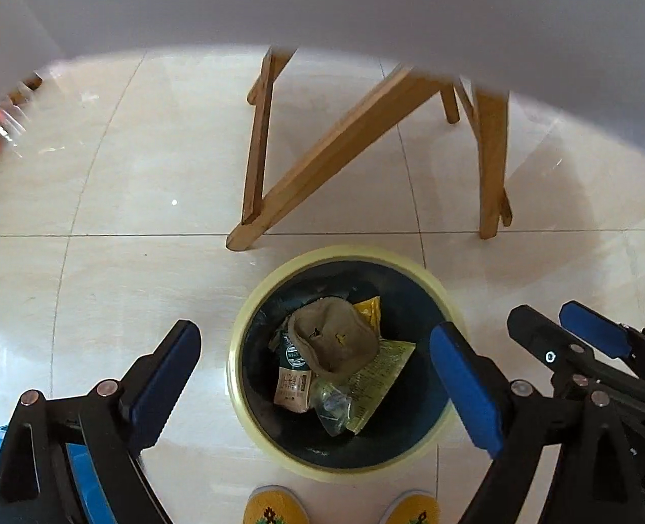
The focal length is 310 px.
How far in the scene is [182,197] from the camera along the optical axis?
658mm

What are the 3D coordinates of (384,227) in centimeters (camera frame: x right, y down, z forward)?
(13.7, -7.5, 68.3)

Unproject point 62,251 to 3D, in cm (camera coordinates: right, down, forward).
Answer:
(-66.3, -1.0, 59.3)

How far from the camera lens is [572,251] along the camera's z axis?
0.705 metres

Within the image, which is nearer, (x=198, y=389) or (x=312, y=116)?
(x=198, y=389)

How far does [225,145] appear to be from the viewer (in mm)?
707

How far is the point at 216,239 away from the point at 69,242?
420 millimetres

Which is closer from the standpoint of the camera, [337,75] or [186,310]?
[186,310]

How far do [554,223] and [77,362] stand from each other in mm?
1294

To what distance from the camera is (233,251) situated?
633mm

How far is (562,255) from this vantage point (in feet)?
2.282

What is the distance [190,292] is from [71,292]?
1.083ft

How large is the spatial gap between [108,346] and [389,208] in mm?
706

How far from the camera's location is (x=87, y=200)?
638mm

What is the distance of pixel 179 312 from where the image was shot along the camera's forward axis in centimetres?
58.3

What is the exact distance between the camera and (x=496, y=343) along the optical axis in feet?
2.031

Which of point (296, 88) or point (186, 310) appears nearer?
point (186, 310)
